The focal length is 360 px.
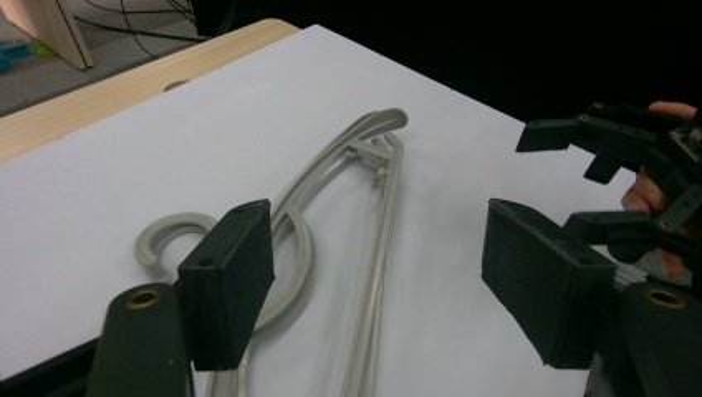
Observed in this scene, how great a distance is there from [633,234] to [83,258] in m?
0.379

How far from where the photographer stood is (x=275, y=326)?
0.868 ft

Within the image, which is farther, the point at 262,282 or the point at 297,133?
the point at 297,133

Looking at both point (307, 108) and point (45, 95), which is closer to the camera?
point (307, 108)

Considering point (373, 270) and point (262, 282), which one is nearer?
point (262, 282)

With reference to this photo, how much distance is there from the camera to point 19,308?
247mm

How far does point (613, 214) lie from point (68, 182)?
42.6 cm

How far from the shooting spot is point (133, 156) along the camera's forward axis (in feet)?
1.160

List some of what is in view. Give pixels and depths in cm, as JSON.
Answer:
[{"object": "curved hook", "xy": [148, 243], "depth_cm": 28.5}]

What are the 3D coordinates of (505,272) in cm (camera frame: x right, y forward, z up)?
(4.0, 9.2, -1.9)

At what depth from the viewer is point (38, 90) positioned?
1.324 m

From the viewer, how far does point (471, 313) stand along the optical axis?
0.293 meters

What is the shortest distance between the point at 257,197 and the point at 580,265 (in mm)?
305

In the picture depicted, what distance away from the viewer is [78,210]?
305 mm

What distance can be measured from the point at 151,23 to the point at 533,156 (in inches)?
74.65

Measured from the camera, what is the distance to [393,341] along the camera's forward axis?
271 mm

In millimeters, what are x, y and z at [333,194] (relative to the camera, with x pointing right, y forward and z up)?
(-16, 357, 3)

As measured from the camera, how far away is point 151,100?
409mm
